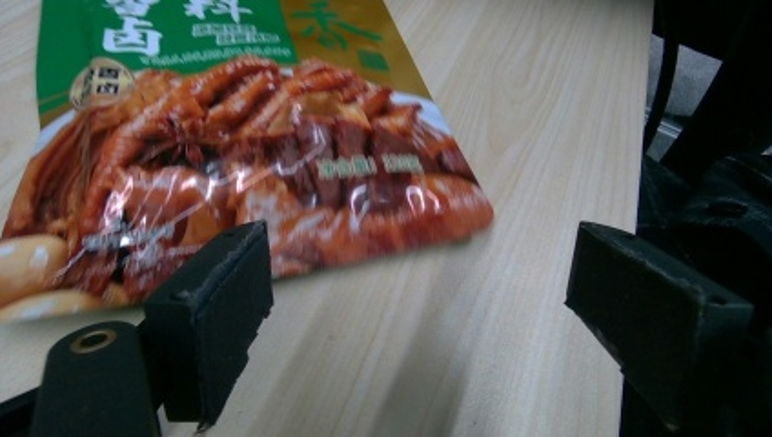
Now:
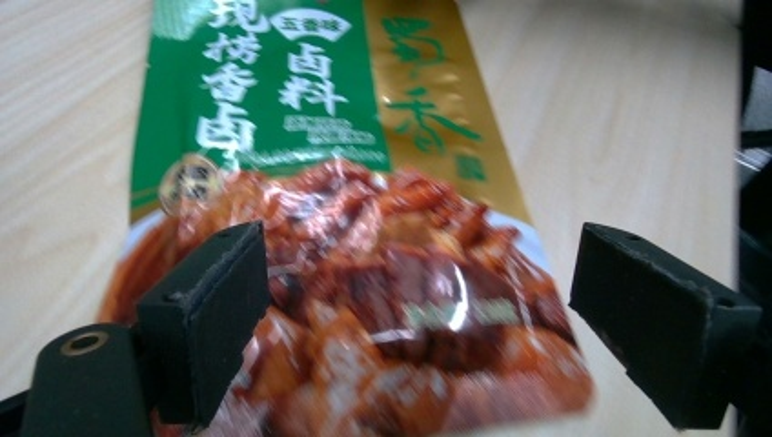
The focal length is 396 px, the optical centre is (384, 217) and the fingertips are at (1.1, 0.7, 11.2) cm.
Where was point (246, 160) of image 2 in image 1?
[155, 61]
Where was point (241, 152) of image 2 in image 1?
[149, 55]
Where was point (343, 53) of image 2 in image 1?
out of view
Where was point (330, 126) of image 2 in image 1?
[237, 30]
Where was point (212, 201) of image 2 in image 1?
[123, 95]
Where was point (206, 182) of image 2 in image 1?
[116, 80]
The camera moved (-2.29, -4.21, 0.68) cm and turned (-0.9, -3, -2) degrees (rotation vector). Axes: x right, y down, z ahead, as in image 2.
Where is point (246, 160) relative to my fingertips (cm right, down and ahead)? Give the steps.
Same point in image 1: (155, 61)
Lens distortion: small
With the camera's turn undone = (155, 61) rotated by (0.9, 3, 2) degrees = (186, 51)
Parallax in y = 51 − 160 = -109 px
Pixels from centre = 51 − 217 = -166 px
Depth = (focal length × move down − pixels from centre × move ahead) ÷ parallax = (396 × (-4.21) − (-166) × 0.68) ÷ (-109) = (-1667.16 − (-112.88)) ÷ (-109) = -1554.28 ÷ (-109) = 14.3 cm
Right of the camera = (x − centre x) × depth ÷ focal length = (246 − 384) × 14.3 ÷ 396 = -5.0 cm
Down from the camera = (y − centre y) × depth ÷ focal length = (160 − 217) × 14.3 ÷ 396 = -2.1 cm
From the fingertips = (right, down, depth) − fingertips = (-5.0, -2.1, 14.3) − (1.1, 0.7, 11.2) = (-6.1, -2.8, 3.1) cm
Would the fingertips close on that exact spot? no
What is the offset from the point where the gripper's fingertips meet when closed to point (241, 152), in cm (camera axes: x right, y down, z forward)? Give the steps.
Same point in image 1: (149, 55)
Lens distortion: small
With the camera's turn undone = (149, 55) rotated by (0.9, 3, 2) degrees = (180, 45)
Parallax in y = 45 − 152 = -107 px
Pixels from centre = 45 − 217 = -172 px
Depth = (focal length × move down − pixels from centre × move ahead) ÷ parallax = (396 × (-4.21) − (-172) × 0.68) ÷ (-107) = (-1667.16 − (-116.96)) ÷ (-107) = -1550.2 ÷ (-107) = 14.5 cm
Right of the camera = (x − centre x) × depth ÷ focal length = (241 − 384) × 14.5 ÷ 396 = -5.2 cm
Down from the camera = (y − centre y) × depth ÷ focal length = (152 − 217) × 14.5 ÷ 396 = -2.4 cm
From the fingertips = (right, down, depth) − fingertips = (-5.2, -2.4, 14.5) − (1.1, 0.7, 11.2) = (-6.3, -3.1, 3.3) cm
Would the fingertips close on that exact spot? no
